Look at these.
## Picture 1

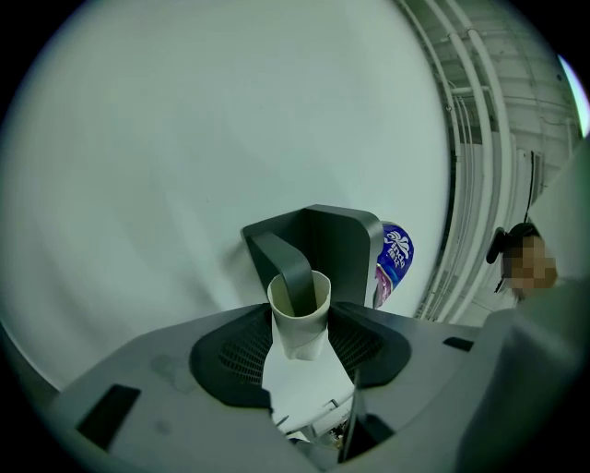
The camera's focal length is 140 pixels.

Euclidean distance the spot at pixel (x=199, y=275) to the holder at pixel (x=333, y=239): 14.7 cm
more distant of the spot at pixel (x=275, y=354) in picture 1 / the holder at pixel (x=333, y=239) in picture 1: The spot at pixel (x=275, y=354) in picture 1
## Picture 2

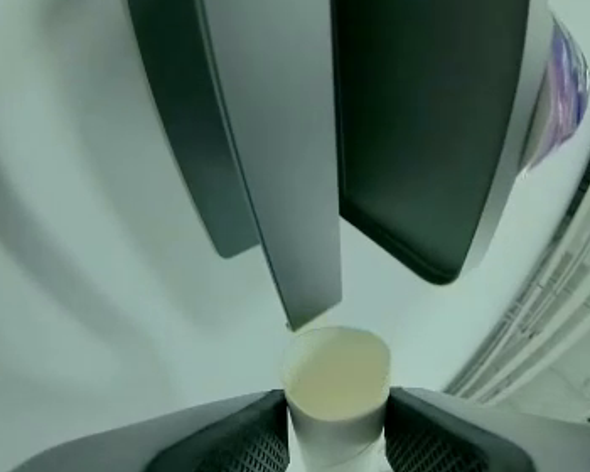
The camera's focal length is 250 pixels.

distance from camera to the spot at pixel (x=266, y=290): 17.9 cm
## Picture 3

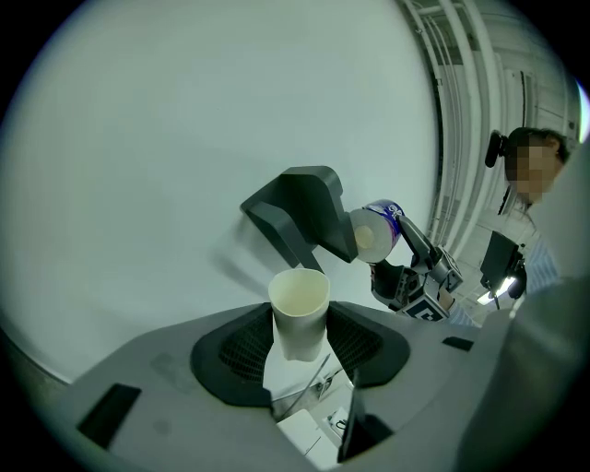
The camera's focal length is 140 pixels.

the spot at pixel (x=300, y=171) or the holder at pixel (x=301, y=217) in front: The spot at pixel (x=300, y=171)
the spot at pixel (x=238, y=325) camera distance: 5.7 cm
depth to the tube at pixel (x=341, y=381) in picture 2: 8.9 cm
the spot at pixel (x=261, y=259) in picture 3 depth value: 23.0 cm
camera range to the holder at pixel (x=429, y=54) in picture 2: 7.2 cm
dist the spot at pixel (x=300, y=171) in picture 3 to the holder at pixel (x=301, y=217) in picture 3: 8.1 cm
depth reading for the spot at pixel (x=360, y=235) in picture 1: 10.4 cm
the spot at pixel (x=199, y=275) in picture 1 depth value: 13.0 cm
